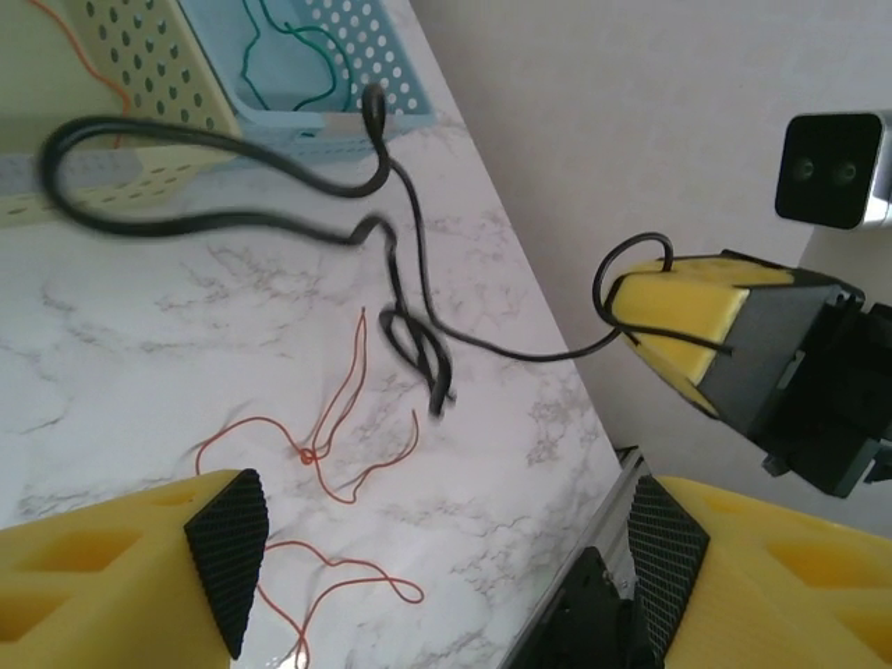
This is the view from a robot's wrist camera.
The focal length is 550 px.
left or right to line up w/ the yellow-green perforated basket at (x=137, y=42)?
Left

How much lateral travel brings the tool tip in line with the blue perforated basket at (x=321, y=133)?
Left: 8.8 centimetres

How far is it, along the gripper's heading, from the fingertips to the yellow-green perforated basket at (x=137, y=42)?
Around 28.2 centimetres

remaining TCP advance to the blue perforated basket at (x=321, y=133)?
Around 30.8 centimetres

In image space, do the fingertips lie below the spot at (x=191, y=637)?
No

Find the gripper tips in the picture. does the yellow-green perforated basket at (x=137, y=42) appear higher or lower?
Higher

